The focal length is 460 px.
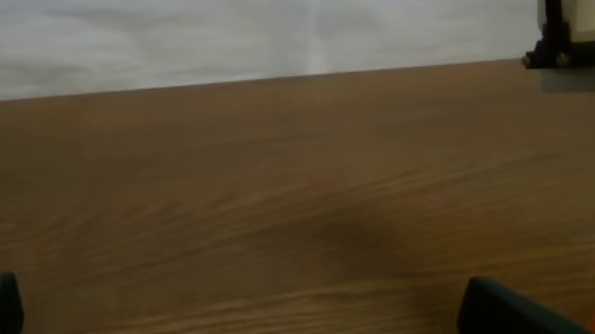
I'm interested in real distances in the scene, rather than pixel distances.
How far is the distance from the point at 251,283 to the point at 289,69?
0.407 m

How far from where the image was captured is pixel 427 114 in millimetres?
599

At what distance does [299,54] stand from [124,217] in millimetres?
381

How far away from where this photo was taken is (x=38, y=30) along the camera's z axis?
1.717 feet

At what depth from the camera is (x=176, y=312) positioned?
1.013ft

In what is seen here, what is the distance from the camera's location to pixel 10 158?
1.456 ft

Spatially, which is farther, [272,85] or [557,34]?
[272,85]

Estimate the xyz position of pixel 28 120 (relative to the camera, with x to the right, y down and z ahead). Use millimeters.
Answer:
(-326, -55, 514)

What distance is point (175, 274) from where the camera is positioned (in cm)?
33.7

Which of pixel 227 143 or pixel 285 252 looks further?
pixel 227 143

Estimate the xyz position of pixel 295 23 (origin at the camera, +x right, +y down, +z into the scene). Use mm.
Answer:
(-4, -202, 635)

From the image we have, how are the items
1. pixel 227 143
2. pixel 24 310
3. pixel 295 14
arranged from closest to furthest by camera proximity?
pixel 24 310
pixel 227 143
pixel 295 14

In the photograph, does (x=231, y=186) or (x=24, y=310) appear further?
(x=231, y=186)

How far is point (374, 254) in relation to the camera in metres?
0.375

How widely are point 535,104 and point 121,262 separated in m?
0.561

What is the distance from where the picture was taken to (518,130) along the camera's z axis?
57.6 centimetres

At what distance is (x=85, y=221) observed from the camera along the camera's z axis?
0.375 metres

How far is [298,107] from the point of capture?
23.29 inches

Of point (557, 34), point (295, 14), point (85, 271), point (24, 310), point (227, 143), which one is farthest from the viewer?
point (295, 14)

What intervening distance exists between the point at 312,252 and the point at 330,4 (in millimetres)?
399

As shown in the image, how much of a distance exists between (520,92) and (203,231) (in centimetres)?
51.2

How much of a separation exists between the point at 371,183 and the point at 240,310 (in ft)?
0.648

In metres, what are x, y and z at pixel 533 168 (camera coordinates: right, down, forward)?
(0.239, 0.000, 0.505)
